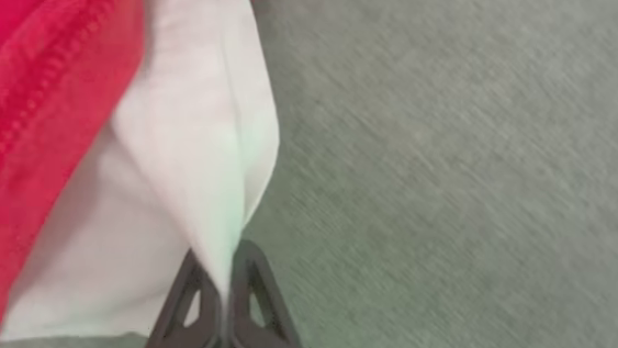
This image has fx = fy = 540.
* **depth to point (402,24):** 0.209 metres
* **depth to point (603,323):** 0.216 metres
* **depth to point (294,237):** 0.179 metres
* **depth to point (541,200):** 0.215 metres
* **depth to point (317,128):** 0.188 metres
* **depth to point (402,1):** 0.211 metres
